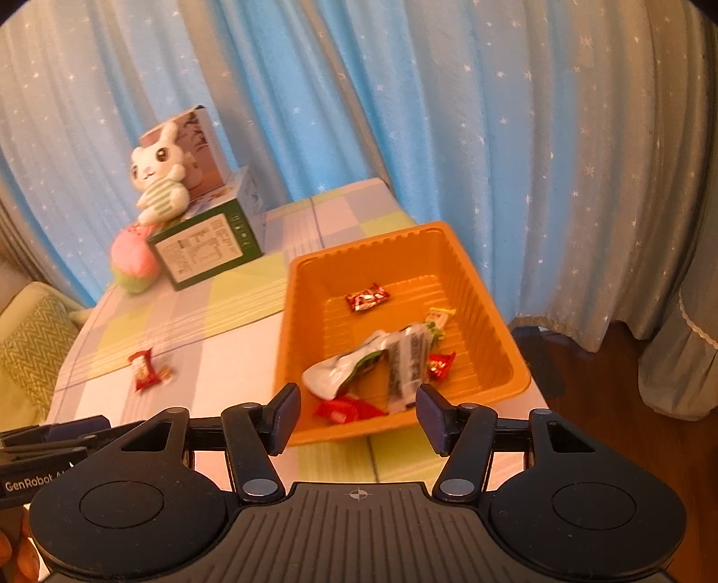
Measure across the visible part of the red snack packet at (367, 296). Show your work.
Real size ≈ 5.2 cm
Edge pixels: (349, 305), (385, 289)
Apparent size = sqrt((385 - 349)^2 + (305 - 289)^2) = 39 px
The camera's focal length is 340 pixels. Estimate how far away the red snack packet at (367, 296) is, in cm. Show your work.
Depth = focal length * real size / apparent size = 340 * 5.2 / 39 = 45.3 cm
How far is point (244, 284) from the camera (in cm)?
56.2
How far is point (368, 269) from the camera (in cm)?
45.5
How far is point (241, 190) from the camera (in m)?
0.590
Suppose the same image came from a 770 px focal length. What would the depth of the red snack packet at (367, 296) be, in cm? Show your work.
Depth = focal length * real size / apparent size = 770 * 5.2 / 39 = 102.7 cm
